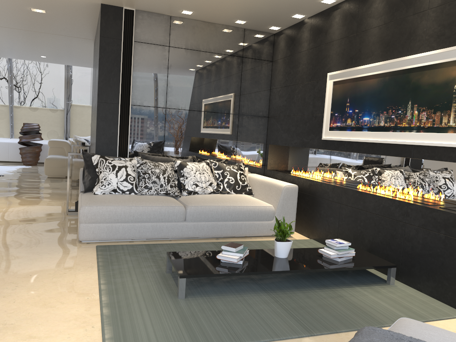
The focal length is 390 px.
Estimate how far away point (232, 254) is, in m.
3.324
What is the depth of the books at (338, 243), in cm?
368.0
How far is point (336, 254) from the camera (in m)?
3.612
